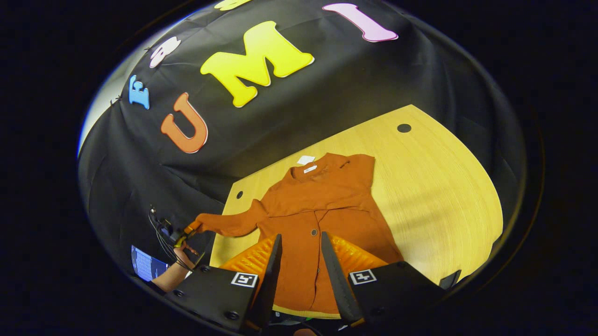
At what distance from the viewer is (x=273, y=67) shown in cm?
38.7

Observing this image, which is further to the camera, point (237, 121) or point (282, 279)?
point (237, 121)

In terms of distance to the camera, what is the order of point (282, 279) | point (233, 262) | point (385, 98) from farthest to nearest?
point (385, 98)
point (282, 279)
point (233, 262)

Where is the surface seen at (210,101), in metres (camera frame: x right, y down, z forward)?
(-0.358, -0.324, 0.466)

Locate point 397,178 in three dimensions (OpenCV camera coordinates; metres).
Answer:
(0.271, 0.019, 0.350)

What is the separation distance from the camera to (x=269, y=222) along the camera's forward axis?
20.69 inches

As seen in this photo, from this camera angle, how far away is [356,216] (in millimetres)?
354

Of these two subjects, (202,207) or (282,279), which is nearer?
(282,279)

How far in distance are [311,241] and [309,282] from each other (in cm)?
14.3

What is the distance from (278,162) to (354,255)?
676 millimetres

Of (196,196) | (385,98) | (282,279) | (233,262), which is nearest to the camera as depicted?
(233,262)

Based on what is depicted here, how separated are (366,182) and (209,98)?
66.8 centimetres

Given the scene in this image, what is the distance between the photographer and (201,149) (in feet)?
2.051

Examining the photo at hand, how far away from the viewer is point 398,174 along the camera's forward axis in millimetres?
354

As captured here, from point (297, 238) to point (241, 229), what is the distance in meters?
0.281

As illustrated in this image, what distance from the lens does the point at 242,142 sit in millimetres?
623

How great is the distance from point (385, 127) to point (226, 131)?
2.164 feet

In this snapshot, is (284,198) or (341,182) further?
(284,198)

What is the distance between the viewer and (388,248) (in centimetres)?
24.9

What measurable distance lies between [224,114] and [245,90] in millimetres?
145

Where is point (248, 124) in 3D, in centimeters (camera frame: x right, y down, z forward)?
(-20.5, -21.9, 55.7)

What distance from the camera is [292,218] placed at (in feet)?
1.582

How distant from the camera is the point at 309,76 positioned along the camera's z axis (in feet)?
1.359
